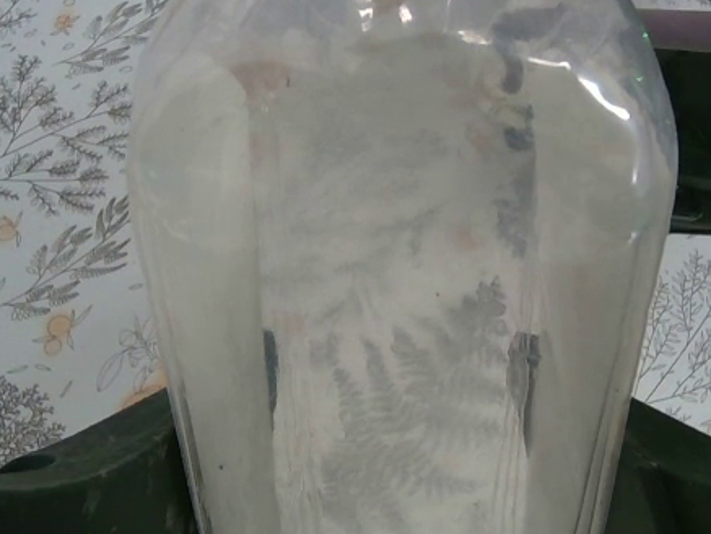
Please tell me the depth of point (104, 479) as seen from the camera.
2.7 inches
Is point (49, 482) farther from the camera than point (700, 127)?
no
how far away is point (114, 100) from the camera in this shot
14.7 inches
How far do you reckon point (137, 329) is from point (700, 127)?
11.2 inches
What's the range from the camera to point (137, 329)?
13.4 inches
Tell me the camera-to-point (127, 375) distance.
13.2 inches
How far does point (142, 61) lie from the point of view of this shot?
15.1 inches
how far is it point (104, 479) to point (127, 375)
11.2 inches
